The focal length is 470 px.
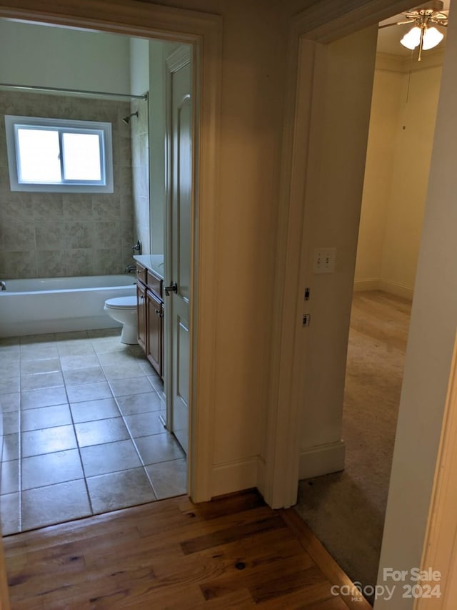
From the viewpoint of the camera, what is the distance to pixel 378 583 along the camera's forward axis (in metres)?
1.38

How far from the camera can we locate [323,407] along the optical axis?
2.46 m

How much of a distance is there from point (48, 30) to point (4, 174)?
5.02 feet

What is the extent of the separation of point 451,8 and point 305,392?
1726 millimetres

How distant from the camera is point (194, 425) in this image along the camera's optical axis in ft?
7.38

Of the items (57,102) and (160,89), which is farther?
(57,102)

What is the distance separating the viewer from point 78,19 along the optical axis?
5.58 ft

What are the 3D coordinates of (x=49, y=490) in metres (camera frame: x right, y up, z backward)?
(-0.89, -0.92, -2.37)

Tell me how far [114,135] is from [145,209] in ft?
3.60

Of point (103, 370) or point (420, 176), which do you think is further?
point (420, 176)

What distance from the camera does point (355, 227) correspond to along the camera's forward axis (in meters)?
2.29

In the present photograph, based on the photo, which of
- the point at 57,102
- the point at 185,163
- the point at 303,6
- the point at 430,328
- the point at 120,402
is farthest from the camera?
the point at 57,102

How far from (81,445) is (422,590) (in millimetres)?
2060

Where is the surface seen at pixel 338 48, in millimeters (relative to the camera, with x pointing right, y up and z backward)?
(478, 1114, -2064)

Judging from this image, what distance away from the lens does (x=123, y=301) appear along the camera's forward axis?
4.37 metres

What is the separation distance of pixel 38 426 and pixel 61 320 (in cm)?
197

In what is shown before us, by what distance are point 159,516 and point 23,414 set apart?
1.38 m

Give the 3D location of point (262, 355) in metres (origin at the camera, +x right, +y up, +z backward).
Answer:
(0.16, -0.24, -2.29)

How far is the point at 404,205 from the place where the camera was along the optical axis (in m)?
6.13

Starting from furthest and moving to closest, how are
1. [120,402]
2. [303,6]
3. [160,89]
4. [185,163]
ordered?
[160,89] > [120,402] > [185,163] > [303,6]

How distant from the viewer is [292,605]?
69.8 inches

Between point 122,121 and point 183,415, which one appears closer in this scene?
point 183,415

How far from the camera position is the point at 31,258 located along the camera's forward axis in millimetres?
5258
